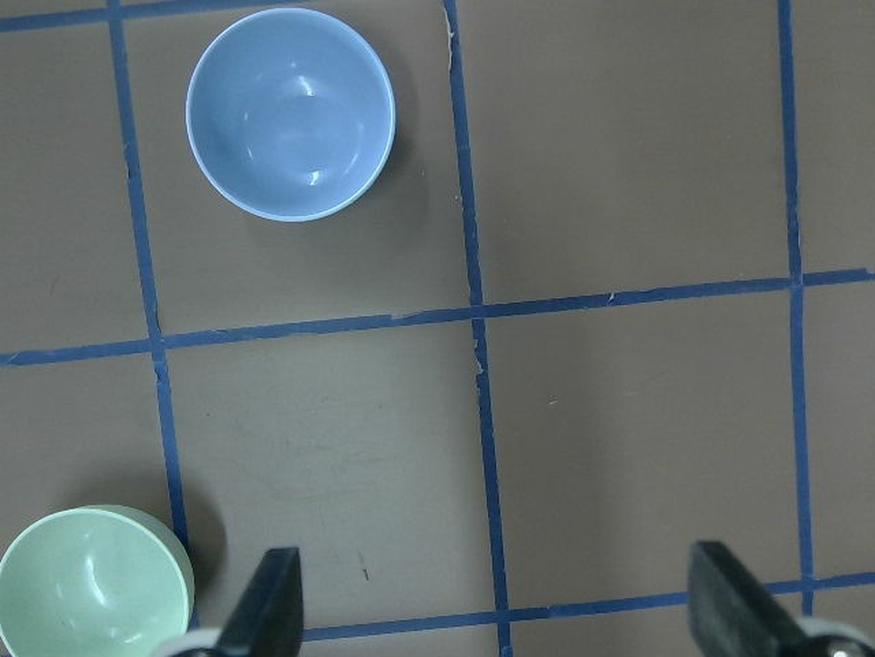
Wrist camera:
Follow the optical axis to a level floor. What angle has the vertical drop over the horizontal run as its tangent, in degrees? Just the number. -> 86
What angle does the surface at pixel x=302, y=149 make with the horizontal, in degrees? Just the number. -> 3
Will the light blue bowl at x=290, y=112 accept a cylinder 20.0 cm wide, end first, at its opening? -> no
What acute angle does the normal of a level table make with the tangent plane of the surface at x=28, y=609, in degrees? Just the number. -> 18
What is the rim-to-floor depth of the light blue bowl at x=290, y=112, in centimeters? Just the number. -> 4.8
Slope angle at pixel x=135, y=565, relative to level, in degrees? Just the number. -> 5
